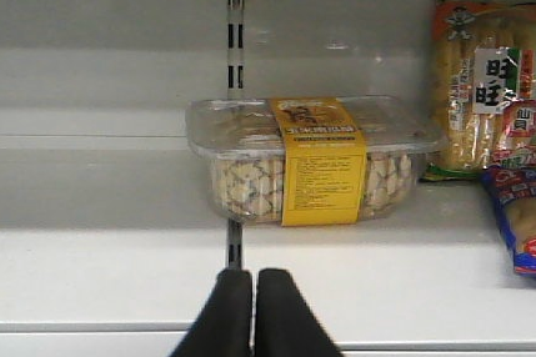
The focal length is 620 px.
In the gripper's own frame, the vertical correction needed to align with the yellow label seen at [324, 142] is 11 centimetres down.
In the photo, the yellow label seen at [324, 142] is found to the right of the gripper.
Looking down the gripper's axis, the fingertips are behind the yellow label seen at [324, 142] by 41 centimetres.
